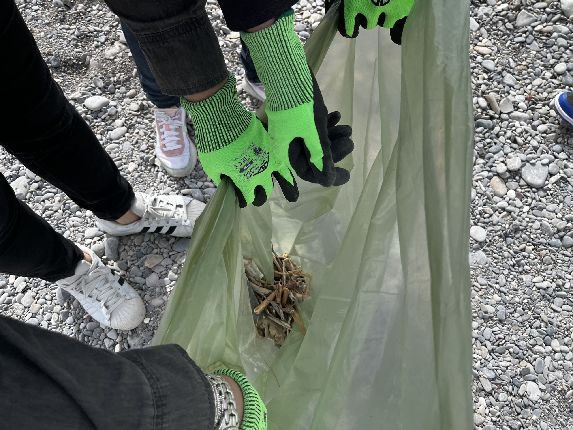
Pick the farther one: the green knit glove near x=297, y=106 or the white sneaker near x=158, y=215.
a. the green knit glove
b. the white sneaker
b.
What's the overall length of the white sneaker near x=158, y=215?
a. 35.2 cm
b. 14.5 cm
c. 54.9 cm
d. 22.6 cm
d.
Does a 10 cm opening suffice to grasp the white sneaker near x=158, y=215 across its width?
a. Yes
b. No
a.
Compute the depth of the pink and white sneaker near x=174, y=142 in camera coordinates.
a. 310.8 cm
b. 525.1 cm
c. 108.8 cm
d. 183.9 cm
c.
